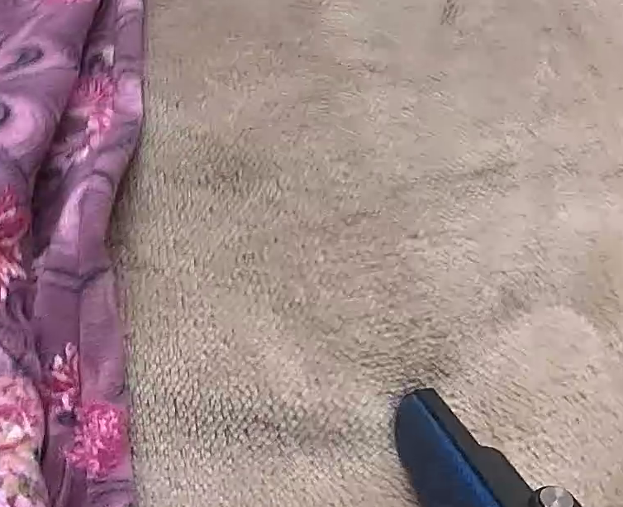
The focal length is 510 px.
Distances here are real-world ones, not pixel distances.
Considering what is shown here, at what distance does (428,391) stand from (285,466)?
0.120ft

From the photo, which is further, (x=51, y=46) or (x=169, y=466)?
(x=51, y=46)

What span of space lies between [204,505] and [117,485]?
0.02 m

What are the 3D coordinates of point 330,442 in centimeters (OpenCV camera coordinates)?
(0.6, 4.3, 11.2)

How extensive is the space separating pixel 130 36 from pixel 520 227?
0.442 feet

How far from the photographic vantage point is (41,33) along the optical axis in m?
0.14

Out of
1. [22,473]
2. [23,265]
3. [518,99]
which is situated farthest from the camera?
[518,99]

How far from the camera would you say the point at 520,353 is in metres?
0.11

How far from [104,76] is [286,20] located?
0.06 metres

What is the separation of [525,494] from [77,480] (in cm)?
10.0

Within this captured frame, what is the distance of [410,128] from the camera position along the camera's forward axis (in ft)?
0.45

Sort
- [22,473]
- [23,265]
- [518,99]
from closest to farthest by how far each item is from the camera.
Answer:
1. [22,473]
2. [23,265]
3. [518,99]

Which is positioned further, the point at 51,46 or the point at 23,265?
the point at 51,46

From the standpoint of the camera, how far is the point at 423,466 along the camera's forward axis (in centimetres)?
10.1

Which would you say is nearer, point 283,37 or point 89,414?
point 89,414

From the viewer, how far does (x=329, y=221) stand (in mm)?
130

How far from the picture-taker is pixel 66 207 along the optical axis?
12.4 centimetres

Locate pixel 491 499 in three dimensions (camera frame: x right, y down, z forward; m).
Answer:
(0.034, 0.042, 0.078)

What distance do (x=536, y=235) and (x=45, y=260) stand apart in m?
0.13

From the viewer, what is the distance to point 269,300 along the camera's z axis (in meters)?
0.12

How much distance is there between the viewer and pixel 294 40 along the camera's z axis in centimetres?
15.3

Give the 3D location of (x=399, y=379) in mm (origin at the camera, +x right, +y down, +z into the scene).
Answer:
(21, 29, 115)

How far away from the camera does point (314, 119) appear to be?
0.14 m
